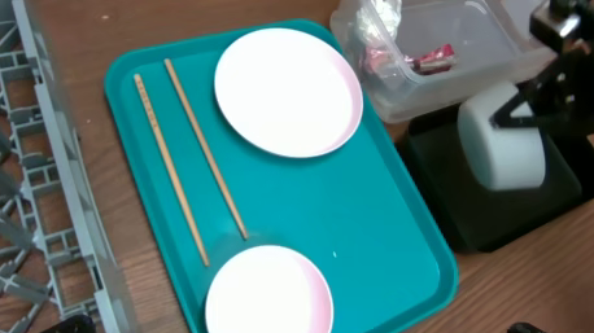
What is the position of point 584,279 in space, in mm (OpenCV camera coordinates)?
(377, 148, 536)

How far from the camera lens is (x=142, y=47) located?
524 mm

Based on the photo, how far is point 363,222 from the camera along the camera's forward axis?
0.493 metres

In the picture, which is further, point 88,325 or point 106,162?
point 106,162

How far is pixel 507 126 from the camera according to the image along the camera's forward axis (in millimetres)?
392

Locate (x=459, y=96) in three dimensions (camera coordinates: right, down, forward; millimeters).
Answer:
(220, -94, 572)

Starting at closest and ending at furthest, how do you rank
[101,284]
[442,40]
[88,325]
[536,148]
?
1. [88,325]
2. [101,284]
3. [536,148]
4. [442,40]

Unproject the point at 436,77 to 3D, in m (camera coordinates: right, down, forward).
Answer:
(0.160, -0.102, 0.487)

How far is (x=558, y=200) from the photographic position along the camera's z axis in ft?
1.893

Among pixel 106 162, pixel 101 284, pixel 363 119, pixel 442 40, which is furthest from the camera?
pixel 442 40

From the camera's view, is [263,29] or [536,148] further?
[263,29]

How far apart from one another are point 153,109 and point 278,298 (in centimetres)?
25.5

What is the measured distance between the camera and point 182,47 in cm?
52.0

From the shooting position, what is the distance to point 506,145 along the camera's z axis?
15.66 inches

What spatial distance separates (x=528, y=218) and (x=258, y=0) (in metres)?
0.472

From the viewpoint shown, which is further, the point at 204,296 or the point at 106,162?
the point at 106,162

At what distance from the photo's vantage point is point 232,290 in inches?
15.48

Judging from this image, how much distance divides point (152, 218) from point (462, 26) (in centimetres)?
55.0

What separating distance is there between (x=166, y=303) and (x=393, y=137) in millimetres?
342

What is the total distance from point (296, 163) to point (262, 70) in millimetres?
131

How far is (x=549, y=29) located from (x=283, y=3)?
349mm

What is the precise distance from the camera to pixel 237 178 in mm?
479

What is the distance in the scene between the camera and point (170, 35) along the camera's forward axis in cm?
54.2
